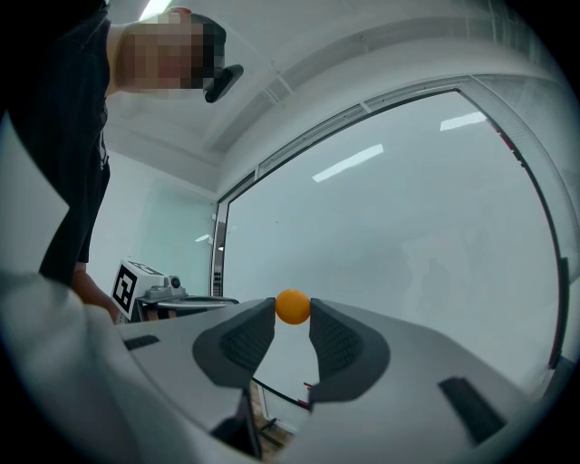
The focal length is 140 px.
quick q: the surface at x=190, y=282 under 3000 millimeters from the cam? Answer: Yes
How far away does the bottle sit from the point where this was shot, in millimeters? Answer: Not in the image
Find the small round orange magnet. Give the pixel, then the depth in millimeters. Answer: x=292, y=306, 103 millimeters
